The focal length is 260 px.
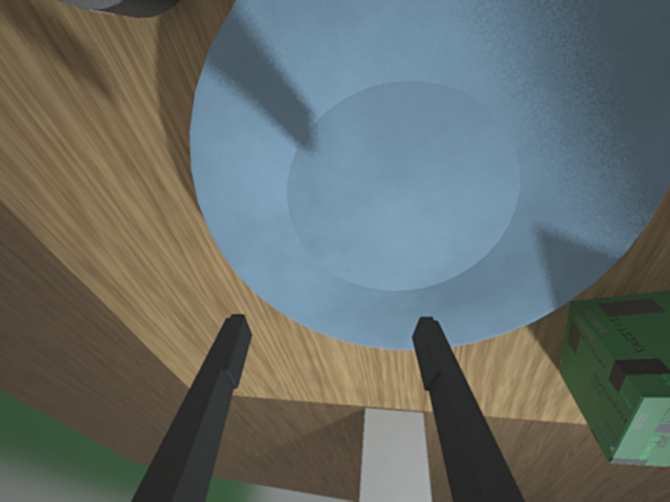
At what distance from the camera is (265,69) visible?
4.60 inches

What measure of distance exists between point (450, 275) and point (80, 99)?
259 mm

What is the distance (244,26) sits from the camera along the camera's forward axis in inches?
4.12

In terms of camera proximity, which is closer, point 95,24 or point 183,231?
point 95,24

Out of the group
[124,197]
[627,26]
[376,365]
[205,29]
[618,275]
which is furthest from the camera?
[376,365]

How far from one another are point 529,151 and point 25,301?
256.2 cm

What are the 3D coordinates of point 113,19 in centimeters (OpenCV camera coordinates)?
(-10.9, -11.5, 12.8)

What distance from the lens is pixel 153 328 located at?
301 millimetres

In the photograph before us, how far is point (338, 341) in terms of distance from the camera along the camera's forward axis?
0.26 meters

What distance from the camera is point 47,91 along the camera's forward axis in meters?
0.15

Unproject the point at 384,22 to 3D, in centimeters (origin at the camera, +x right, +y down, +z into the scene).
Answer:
(2.0, -9.2, 10.4)

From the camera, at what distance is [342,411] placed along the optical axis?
5.981 ft

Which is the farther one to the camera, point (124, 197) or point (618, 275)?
point (124, 197)

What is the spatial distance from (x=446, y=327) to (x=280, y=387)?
0.24m

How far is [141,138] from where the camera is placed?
16.3 cm

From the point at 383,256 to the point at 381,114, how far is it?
0.09 meters

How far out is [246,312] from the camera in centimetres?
25.3
